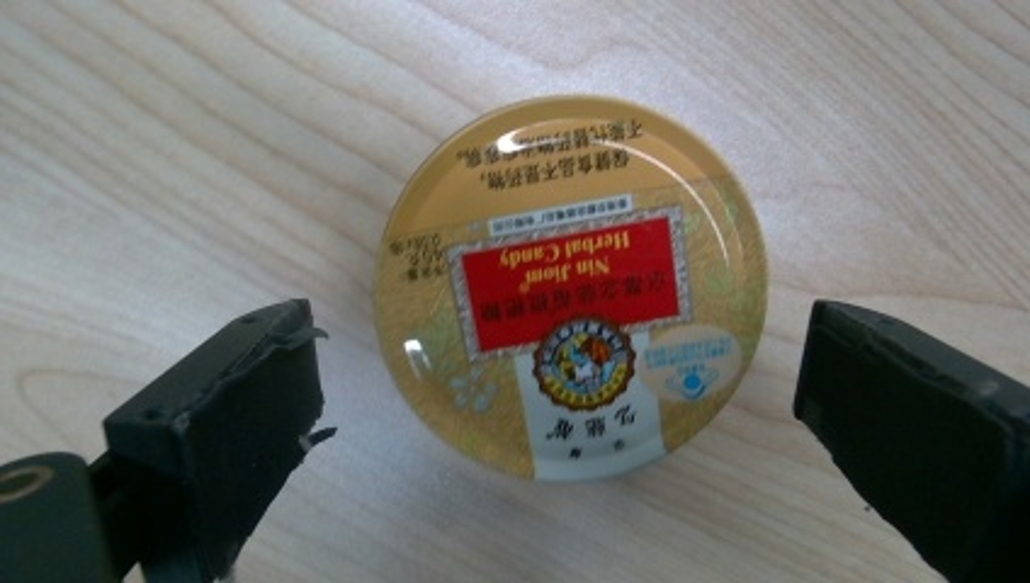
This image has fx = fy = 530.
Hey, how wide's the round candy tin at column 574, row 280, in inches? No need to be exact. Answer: about 3 in
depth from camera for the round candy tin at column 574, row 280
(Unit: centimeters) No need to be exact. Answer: about 9 cm
